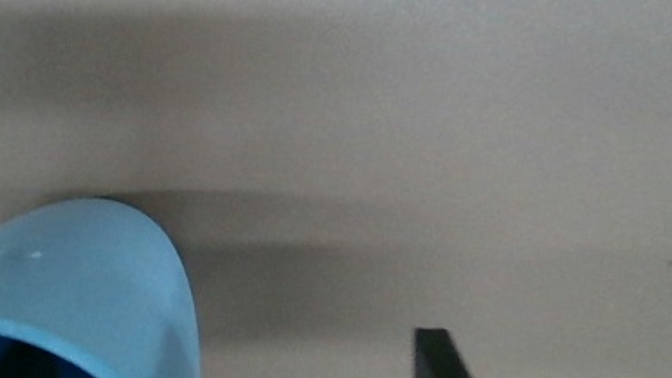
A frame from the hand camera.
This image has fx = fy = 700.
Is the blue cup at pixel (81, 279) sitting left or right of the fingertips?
Left for the blue cup at pixel (81, 279).

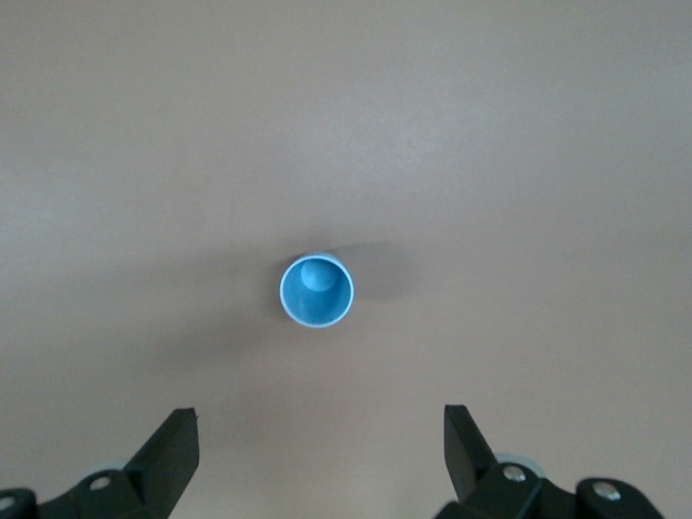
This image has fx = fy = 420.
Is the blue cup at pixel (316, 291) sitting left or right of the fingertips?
Left for the blue cup at pixel (316, 291).

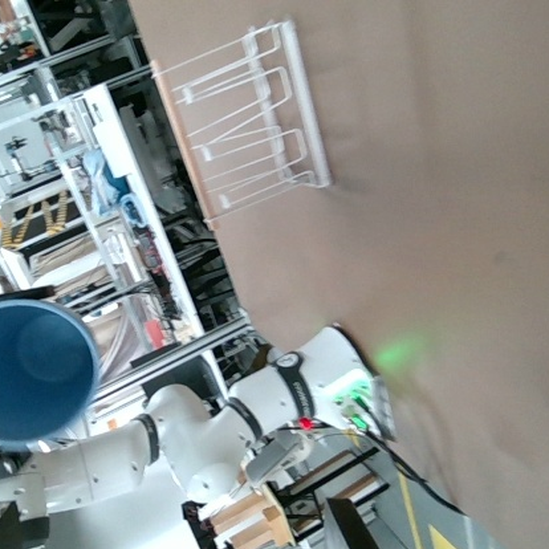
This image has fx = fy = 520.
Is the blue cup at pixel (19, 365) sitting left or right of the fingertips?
Left for the blue cup at pixel (19, 365).

